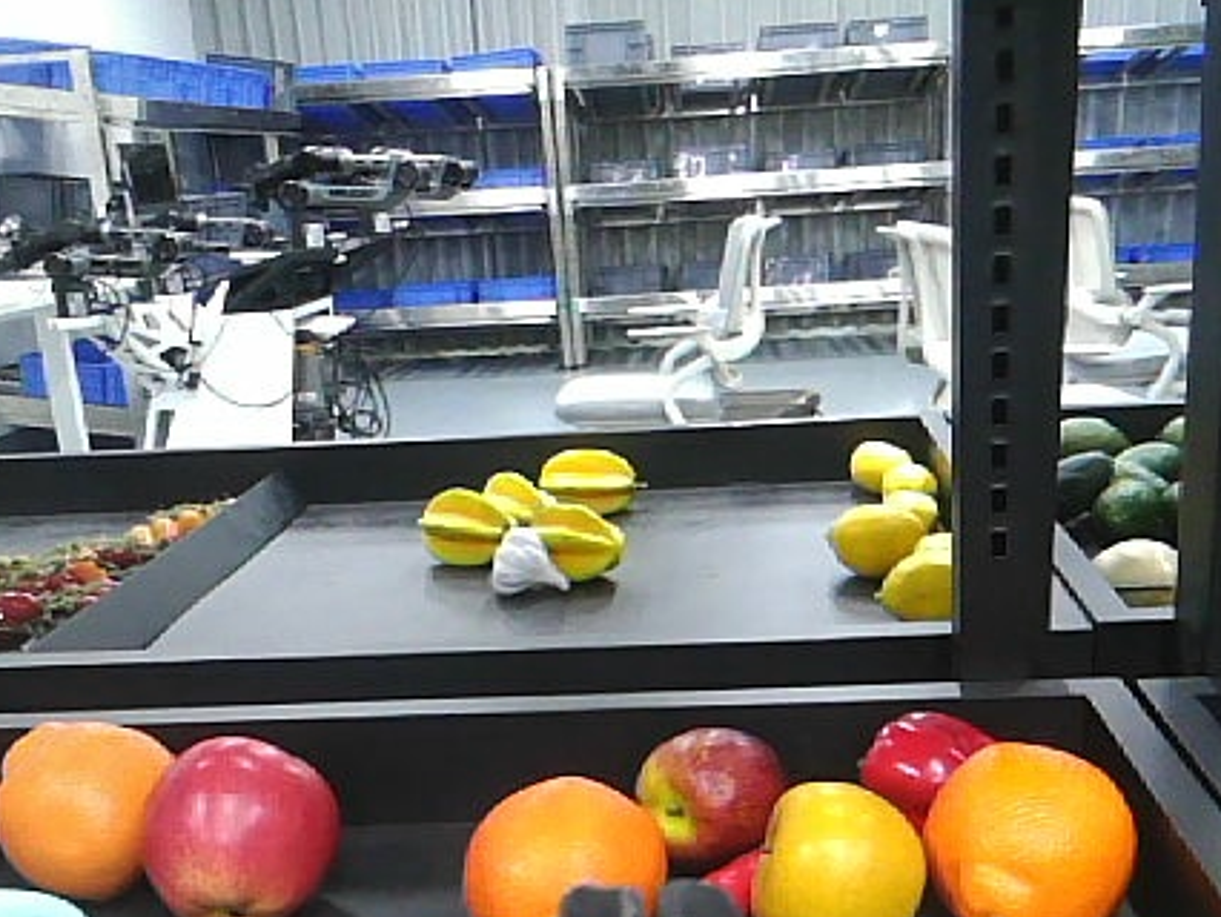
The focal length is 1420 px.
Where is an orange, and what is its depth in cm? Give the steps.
Position in the image: (1030, 829)
Edge pixels: (923, 831), (1133, 861)
Apparent size = sqrt((1133 - 923)^2 + (861 - 831)^2) = 212 px
Actual size: about 9.3 cm
Distance = focal length * actual size / apparent size = 1420 * 9.3 / 212 = 62.3 cm
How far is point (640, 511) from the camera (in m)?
1.487
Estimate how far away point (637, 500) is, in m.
1.535
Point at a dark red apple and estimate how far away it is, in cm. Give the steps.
Position in the image: (239, 843)
Edge pixels: (144, 833), (339, 833)
Apparent size = 339 - 144 = 195 px
Actual size: about 9.3 cm
Distance = focal length * actual size / apparent size = 1420 * 9.3 / 195 = 67.7 cm
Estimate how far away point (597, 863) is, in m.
0.629
